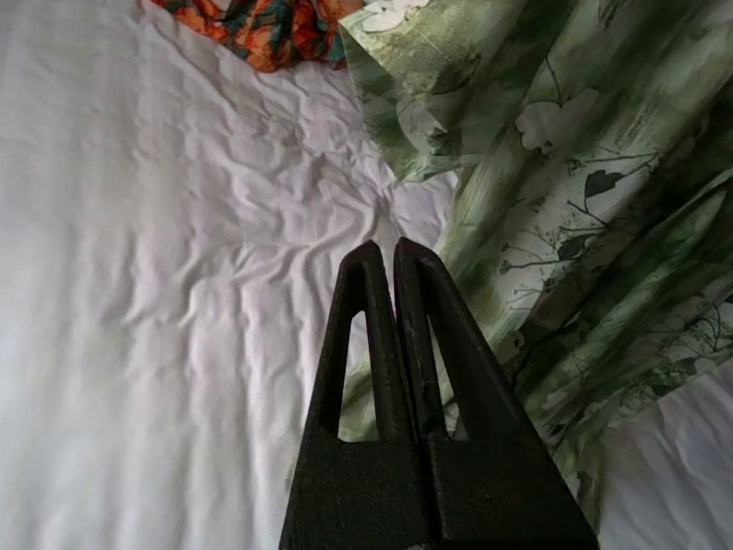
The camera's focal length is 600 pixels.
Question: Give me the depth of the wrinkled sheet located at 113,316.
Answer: Seen from the camera, the wrinkled sheet located at 113,316 lies at a depth of 25.1 in.

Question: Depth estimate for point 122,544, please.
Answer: Point 122,544 sits 20.1 in from the camera.

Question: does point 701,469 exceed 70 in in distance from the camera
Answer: No.

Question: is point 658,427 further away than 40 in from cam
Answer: No.

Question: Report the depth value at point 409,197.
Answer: Point 409,197 lies at roughly 36.6 in from the camera.

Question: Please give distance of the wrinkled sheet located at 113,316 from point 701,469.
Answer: Measured point to point, the wrinkled sheet located at 113,316 and point 701,469 are 29.9 in apart.

